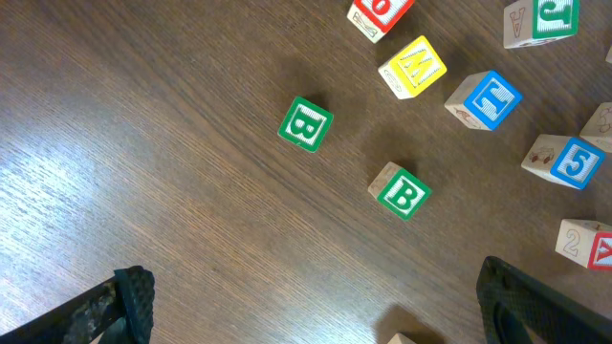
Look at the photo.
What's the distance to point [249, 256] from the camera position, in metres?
0.265 m
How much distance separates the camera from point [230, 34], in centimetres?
23.1 cm
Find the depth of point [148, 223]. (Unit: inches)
10.2 in
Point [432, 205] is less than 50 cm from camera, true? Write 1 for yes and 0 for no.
1
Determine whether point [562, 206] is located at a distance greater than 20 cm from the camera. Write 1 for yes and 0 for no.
1
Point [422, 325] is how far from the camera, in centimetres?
27.8 cm
